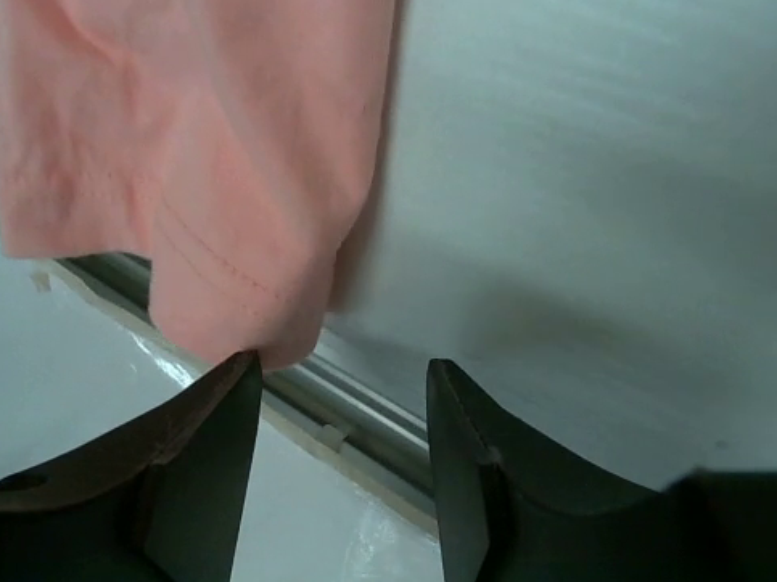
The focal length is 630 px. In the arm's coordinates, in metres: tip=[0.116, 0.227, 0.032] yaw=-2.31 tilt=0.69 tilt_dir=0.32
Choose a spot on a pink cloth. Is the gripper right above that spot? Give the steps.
Pink cloth: pixel (160, 76)
Where the gripper would land: (391, 331)
Offset right in the picture ≈ -0.060 m
Offset up in the picture ≈ 0.059 m
Picture right, in the arm's axes = (cos(yaw), sin(yaw)) = (cos(-2.31), sin(-2.31)) = (-0.674, -0.739)
Picture up, in the arm's axes = (-sin(yaw), cos(yaw)) = (0.739, -0.674)
Move = offset right × picture right + offset up × picture up = -0.060 × (-0.674, -0.739) + 0.059 × (0.739, -0.674) = (0.084, 0.005) m
Goal = tip + move = (0.116, 0.227) + (0.084, 0.005) = (0.200, 0.232) m
Distance to move = √(0.084² + 0.005²) = 0.084 m
Lined up (within 0.02 m)? 0.084 ≥ 0.02, so no
